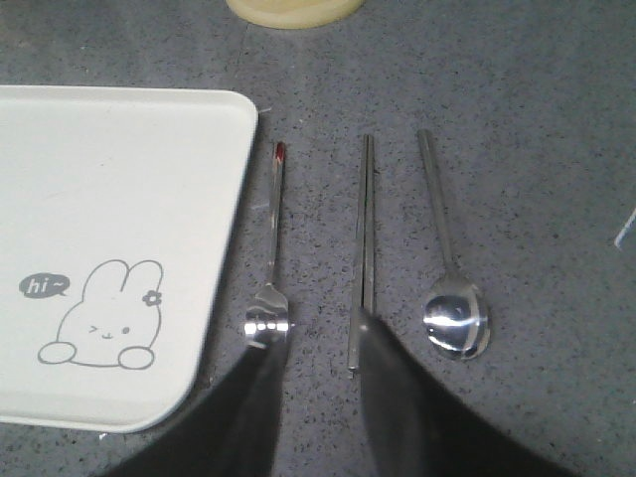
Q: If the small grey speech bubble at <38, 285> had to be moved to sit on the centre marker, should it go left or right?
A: Right.
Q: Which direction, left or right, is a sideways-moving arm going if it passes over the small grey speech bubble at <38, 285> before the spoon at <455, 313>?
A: Right.
